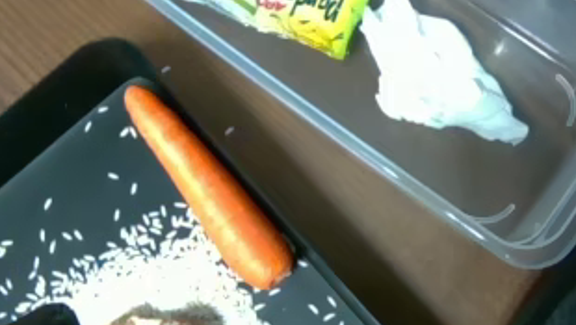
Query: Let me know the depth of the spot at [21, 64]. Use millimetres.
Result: Approximately 398 mm
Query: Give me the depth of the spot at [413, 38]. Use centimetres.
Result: Approximately 31.8 cm
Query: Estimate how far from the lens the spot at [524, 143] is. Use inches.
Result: Approximately 12.8 in
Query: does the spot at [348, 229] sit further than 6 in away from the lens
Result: Yep
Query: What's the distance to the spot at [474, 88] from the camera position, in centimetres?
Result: Approximately 30.6 cm
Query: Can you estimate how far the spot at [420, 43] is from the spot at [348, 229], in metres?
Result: Approximately 0.110 m
